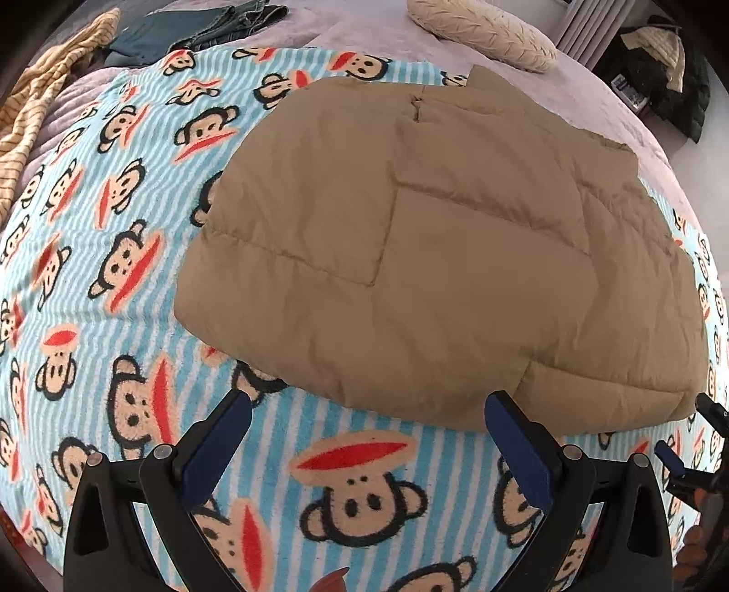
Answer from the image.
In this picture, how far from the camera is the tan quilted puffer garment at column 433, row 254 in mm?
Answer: From where the picture was taken, the tan quilted puffer garment at column 433, row 254 is about 134 millimetres away.
